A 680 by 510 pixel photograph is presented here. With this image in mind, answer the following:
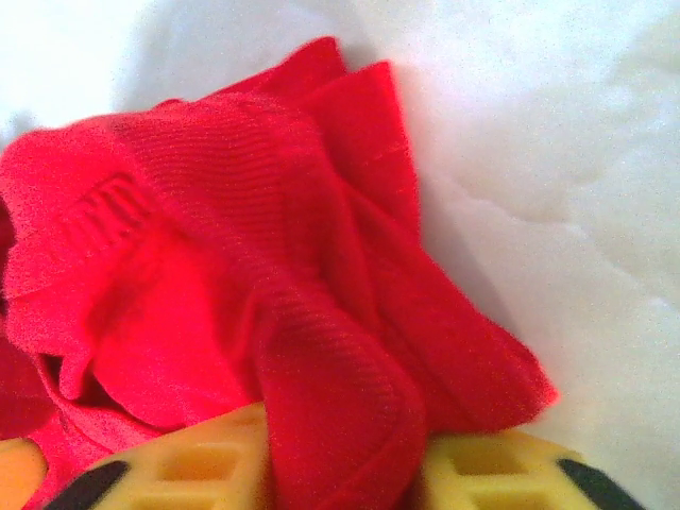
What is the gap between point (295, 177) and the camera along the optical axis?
0.070 metres

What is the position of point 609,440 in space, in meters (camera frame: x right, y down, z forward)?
(0.045, 0.030, 0.070)

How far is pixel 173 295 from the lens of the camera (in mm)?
88

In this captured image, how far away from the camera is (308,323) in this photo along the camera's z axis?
67 millimetres

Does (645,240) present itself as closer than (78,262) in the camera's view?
Yes

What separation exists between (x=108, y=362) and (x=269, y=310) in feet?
0.195

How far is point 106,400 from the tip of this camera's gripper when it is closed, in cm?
7.1

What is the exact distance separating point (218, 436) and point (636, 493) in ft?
0.234

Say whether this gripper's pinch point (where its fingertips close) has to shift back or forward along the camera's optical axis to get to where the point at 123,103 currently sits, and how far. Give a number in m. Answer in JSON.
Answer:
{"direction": "forward", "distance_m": 0.024}

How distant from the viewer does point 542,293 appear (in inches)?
2.73

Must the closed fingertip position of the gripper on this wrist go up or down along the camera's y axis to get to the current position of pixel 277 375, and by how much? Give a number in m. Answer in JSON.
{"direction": "up", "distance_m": 0.016}

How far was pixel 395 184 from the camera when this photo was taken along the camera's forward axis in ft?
0.241

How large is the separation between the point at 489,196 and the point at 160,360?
0.078 meters

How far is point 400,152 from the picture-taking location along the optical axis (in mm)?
72

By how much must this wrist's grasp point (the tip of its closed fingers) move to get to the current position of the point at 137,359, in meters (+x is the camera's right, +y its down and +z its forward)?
(-0.049, -0.011, 0.006)

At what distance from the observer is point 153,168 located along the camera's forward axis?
69 millimetres

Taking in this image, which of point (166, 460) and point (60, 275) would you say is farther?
point (60, 275)

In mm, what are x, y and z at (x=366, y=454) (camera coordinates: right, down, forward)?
(4, 29, 62)

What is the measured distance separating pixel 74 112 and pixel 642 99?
149mm

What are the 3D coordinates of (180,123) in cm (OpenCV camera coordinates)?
(-2.8, -2.4, 7.2)

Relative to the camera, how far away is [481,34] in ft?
0.211

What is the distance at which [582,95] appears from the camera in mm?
59

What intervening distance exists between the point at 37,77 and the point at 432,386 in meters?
0.160

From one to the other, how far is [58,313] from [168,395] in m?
0.032

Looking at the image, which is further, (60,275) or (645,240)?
(60,275)
